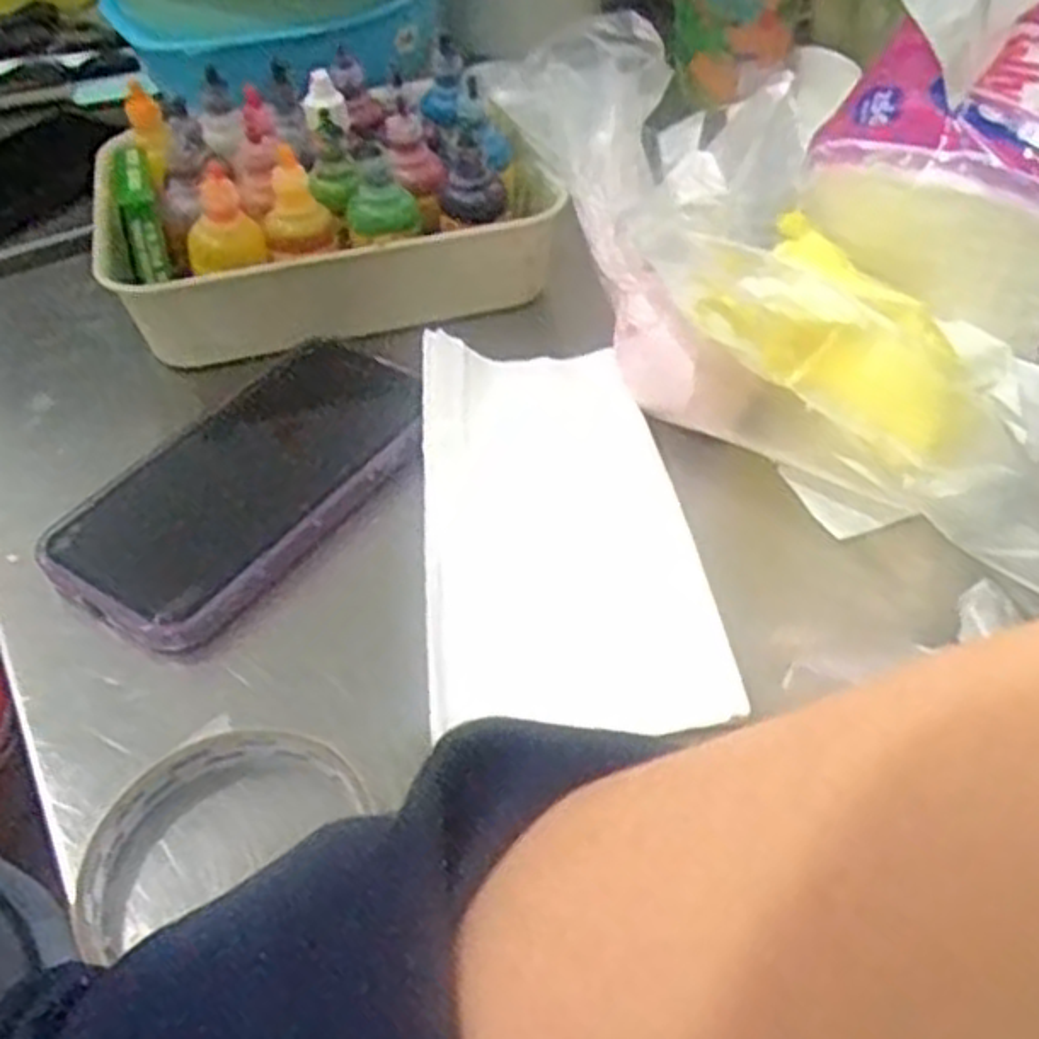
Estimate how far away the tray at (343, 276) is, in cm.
49.3
